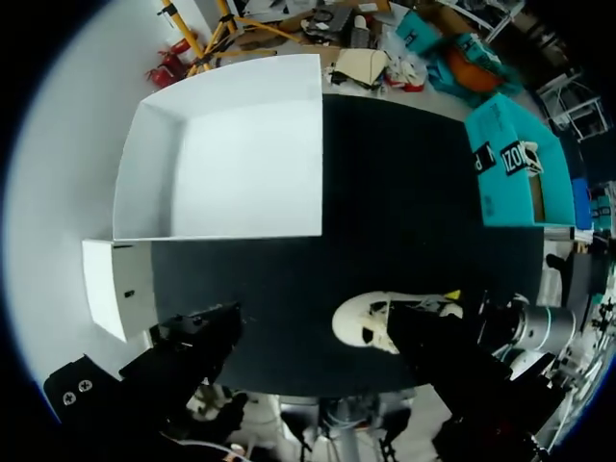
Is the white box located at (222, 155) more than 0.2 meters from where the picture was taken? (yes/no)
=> yes
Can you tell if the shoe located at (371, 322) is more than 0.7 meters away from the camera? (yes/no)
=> no
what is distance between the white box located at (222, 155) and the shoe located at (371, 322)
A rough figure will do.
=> 0.42 meters
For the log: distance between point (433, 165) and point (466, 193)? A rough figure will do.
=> 0.11 meters
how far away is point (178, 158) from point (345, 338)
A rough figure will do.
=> 0.52 meters
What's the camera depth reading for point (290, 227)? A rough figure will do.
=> 0.37 meters
